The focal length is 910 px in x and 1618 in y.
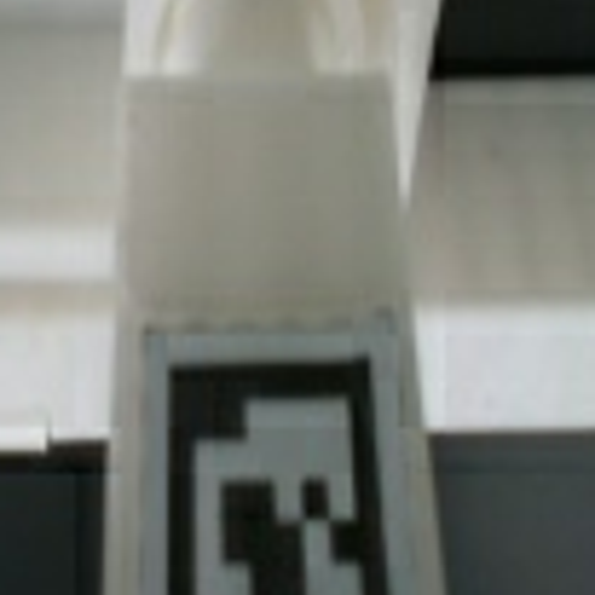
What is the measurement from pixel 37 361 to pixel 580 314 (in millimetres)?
91

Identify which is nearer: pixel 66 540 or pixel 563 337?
pixel 563 337

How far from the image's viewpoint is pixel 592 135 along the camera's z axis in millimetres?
170

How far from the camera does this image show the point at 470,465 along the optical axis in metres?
0.23

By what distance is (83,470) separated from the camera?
22.0 centimetres

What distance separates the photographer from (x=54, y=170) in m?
0.14

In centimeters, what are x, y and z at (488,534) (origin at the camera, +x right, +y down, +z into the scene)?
(5.1, 3.6, 24.8)

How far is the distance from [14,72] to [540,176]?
0.300 ft

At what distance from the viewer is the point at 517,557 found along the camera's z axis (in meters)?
0.25

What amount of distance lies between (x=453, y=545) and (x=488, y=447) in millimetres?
27

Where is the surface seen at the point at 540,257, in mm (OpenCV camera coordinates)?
(41, -4, 160)

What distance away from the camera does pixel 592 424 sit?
0.560ft

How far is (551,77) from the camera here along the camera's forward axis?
17.4 cm

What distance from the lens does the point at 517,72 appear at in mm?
173

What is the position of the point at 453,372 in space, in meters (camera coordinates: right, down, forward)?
(0.027, 0.007, 0.162)

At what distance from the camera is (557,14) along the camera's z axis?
6.60 inches

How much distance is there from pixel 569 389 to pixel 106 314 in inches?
3.20

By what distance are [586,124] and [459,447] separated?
0.07 metres

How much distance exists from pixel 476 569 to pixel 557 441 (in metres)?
0.04
